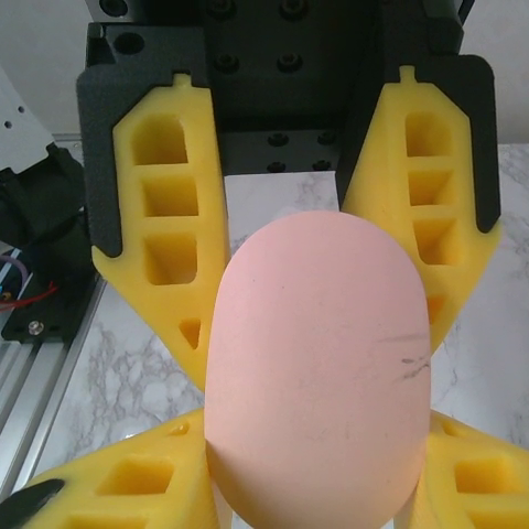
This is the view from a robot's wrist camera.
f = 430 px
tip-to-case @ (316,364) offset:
Left by 0.0 centimetres, up by 2.4 centimetres, back by 0.8 centimetres
